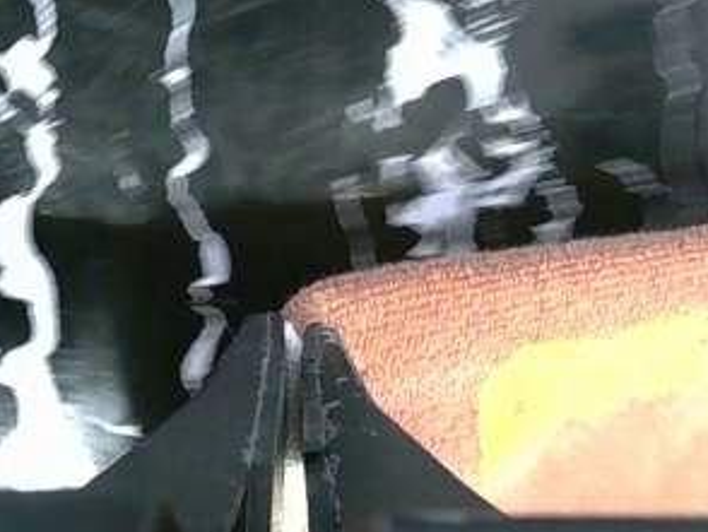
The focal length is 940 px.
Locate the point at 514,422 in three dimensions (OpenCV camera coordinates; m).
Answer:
(0.031, 0.030, 0.185)

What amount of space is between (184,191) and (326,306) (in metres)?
0.052

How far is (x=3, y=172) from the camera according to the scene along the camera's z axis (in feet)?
0.559

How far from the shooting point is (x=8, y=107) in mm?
169

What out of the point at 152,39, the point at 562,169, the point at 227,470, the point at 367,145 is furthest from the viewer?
the point at 562,169

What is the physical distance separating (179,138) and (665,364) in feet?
0.362

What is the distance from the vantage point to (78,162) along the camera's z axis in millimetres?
177

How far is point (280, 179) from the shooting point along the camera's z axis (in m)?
0.200

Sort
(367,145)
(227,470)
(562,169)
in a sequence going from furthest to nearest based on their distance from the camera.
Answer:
(562,169) → (367,145) → (227,470)

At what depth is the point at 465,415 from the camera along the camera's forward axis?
171 millimetres

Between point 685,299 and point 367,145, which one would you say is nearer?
point 685,299

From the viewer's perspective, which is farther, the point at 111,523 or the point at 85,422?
the point at 85,422

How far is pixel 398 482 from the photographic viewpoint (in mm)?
85

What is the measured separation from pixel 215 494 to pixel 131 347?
0.370 feet

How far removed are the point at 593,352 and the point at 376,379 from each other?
0.155 ft

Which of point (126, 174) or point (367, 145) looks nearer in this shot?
point (126, 174)

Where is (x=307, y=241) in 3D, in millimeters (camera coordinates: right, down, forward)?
(-10, -5, 205)

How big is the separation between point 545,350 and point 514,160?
0.071 metres

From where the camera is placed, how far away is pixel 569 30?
0.234 metres

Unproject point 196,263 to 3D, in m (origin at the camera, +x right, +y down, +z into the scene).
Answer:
(-0.033, -0.001, 0.193)

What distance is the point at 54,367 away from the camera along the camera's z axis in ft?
0.593

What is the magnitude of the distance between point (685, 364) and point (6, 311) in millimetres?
139

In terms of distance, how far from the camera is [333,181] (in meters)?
0.206
